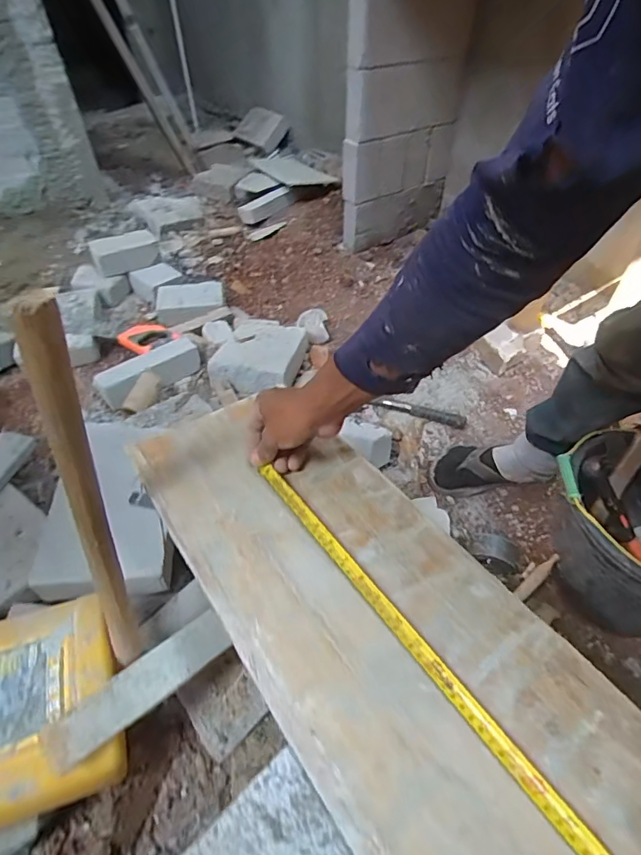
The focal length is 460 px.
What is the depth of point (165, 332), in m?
1.301
